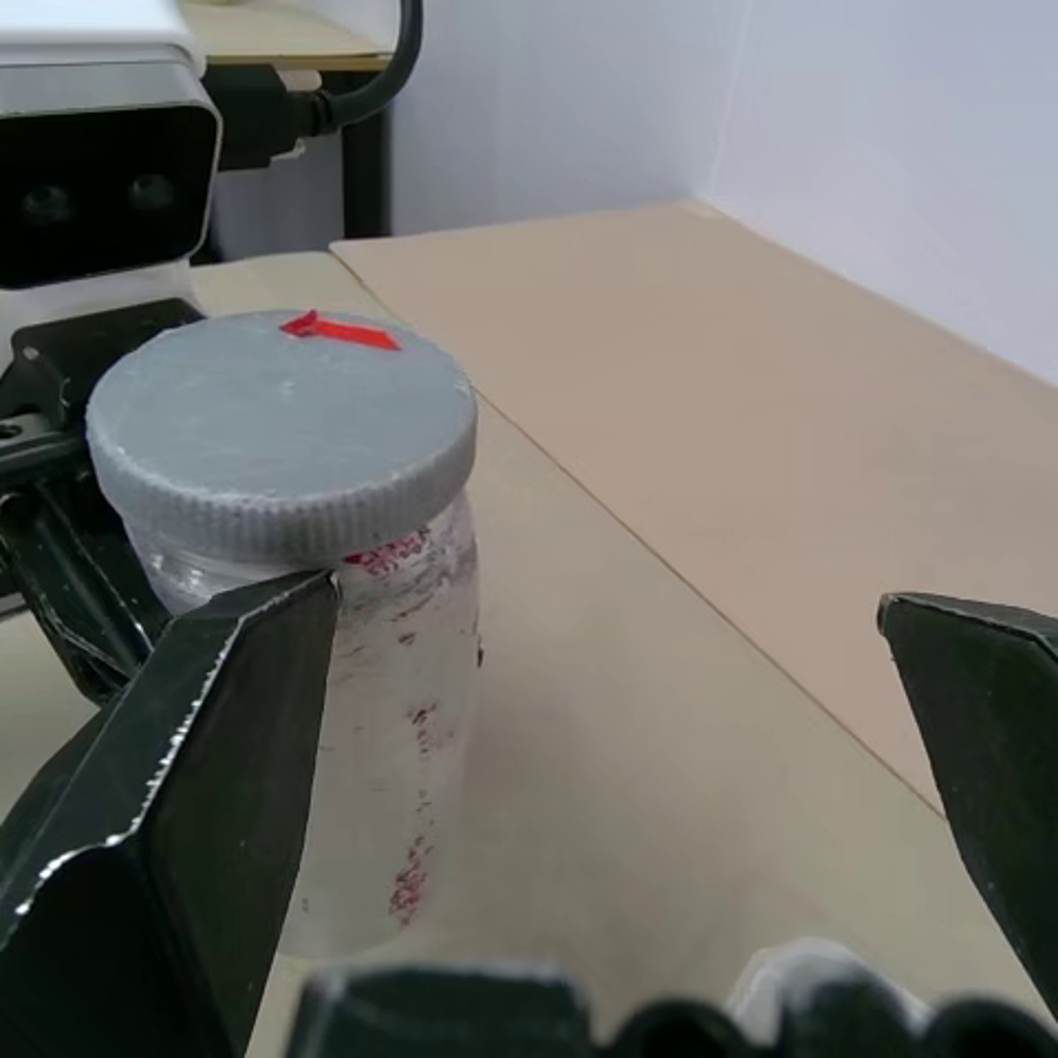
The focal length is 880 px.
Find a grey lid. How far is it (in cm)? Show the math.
Pixel: (247, 441)
Edge pixels: (88, 430), (473, 443)
Size in pixels = sqrt((473 - 88)**2 + (443 - 430)**2) = 385 px
Actual size ~ 5.1 cm
Distance from the camera = focal length * actual size / size in pixels = 880 * 5.1 / 385 = 11.7 cm
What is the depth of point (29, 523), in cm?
15.6
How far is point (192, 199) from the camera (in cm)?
16.3
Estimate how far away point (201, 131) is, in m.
0.152
